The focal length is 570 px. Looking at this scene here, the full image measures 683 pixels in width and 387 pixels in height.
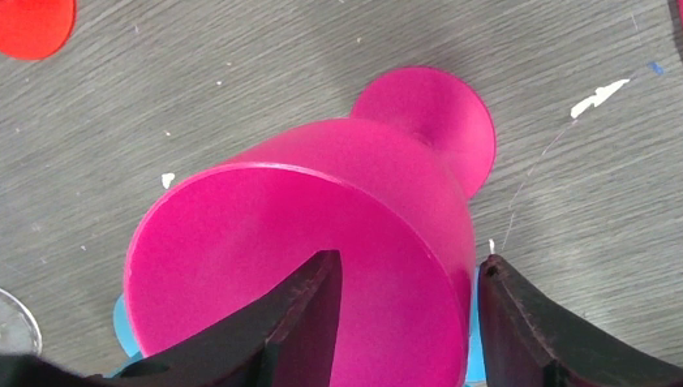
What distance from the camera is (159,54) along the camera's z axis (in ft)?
1.017

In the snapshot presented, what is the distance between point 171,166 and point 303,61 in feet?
0.334

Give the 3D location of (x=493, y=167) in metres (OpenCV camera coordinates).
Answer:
(0.075, -0.013, 0.272)

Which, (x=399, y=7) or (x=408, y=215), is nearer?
(x=408, y=215)

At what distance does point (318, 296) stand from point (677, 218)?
21.4cm

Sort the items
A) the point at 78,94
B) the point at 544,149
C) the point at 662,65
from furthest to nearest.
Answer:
the point at 78,94 > the point at 544,149 > the point at 662,65

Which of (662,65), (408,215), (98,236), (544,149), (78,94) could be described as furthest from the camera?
(98,236)

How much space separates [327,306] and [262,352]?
4.0 cm

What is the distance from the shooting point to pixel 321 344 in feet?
0.378

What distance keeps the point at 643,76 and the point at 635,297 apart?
11.2 centimetres

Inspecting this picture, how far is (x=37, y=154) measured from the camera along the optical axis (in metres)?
0.359

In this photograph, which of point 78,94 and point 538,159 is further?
point 78,94

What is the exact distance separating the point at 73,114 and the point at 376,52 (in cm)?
18.2

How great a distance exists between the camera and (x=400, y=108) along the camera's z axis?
0.879ft

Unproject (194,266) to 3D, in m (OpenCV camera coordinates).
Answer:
(-0.039, 0.020, 0.160)

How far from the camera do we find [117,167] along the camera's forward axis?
0.344m

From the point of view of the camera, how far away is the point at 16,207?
37.9 cm

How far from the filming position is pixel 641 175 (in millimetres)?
249

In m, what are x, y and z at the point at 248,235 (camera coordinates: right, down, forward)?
(-0.027, 0.012, 0.170)

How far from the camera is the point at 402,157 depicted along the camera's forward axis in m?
0.142

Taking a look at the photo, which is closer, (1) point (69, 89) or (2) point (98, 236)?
(1) point (69, 89)

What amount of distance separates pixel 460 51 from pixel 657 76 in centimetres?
8.9

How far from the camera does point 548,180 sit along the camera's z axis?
26.5 cm
